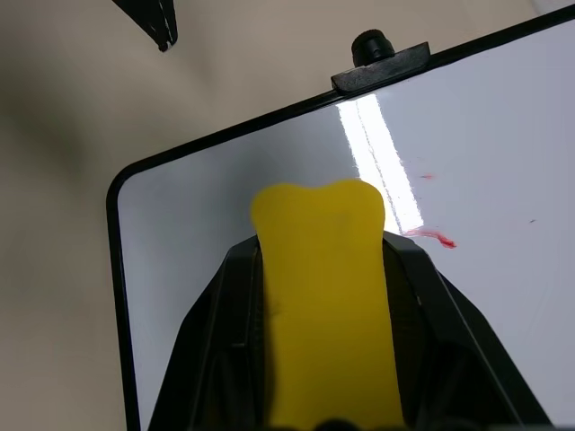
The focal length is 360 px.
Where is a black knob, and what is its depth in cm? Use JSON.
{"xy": [370, 42], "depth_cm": 11.9}
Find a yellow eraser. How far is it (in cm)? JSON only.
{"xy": [322, 287], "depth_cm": 8.4}
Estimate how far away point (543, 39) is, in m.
0.114
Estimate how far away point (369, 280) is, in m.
0.084
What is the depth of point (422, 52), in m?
0.116
